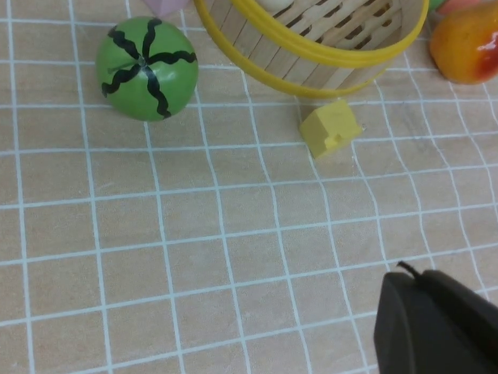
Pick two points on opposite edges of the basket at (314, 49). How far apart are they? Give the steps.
Actual size ≈ 17.3 cm
Opposite edges: (216, 43), (410, 43)
Apparent size = 410 - 216 = 194 px
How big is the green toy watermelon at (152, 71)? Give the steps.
Actual size ≈ 7.5 cm
Opposite edges: (100, 45), (194, 92)
Apparent size = √((194 - 100)² + (92 - 45)²) = 105 px
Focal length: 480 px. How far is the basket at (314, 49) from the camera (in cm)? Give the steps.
Distance from the camera = focal length · actual size / apparent size = 480 · 17.3 / 194 = 42.8 cm
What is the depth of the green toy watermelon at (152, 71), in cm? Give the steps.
Distance from the camera = focal length · actual size / apparent size = 480 · 7.5 / 105 = 34.3 cm
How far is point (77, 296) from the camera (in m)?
0.34
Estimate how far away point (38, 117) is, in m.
0.37
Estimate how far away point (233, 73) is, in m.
0.45
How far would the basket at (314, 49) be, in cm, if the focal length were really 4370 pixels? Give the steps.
Distance from the camera = focal length · actual size / apparent size = 4370 · 17.3 / 194 = 389.7 cm
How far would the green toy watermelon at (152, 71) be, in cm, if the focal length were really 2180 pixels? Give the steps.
Distance from the camera = focal length · actual size / apparent size = 2180 · 7.5 / 105 = 155.7 cm
